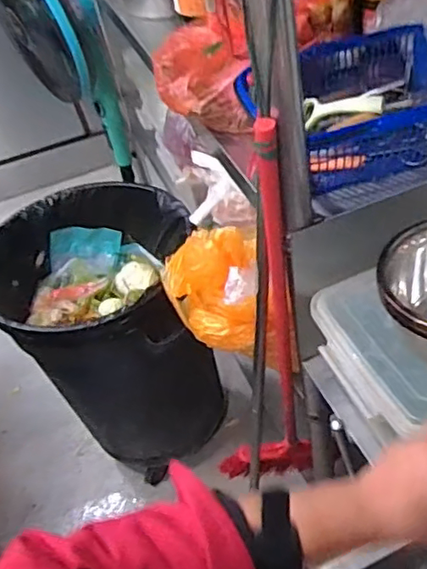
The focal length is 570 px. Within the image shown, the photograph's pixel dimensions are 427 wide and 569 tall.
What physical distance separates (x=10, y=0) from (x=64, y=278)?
0.820 metres

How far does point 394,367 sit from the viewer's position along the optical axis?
0.680 m

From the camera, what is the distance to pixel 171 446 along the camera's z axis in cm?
162.9

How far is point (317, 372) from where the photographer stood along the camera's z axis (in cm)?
91.3

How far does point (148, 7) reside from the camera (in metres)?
1.334

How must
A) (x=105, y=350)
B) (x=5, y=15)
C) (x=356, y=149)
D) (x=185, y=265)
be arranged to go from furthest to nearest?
(x=5, y=15)
(x=105, y=350)
(x=185, y=265)
(x=356, y=149)

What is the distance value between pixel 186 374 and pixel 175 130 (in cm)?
61.7

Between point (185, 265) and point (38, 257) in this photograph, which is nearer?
point (185, 265)

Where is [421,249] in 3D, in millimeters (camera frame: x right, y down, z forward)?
(257, -42, 677)

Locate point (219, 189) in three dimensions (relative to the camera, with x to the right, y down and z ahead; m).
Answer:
(0.020, -0.204, 1.291)

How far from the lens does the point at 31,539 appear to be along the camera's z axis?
382 millimetres

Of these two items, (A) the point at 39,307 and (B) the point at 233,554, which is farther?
(A) the point at 39,307

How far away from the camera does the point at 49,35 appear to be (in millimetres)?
1825

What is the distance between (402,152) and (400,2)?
0.284m

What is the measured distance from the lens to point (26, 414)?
6.541 feet

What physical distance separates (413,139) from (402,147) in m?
0.017

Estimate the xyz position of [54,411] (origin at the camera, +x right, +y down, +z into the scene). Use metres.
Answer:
(-0.517, 0.434, 1.967)

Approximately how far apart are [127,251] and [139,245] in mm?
35

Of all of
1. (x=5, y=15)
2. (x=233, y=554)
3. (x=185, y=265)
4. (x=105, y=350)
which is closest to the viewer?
(x=233, y=554)

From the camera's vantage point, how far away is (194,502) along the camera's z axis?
1.344 feet

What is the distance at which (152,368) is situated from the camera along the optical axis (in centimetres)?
146.7

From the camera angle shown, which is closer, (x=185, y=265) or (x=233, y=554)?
(x=233, y=554)

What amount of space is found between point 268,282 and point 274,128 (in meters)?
0.265
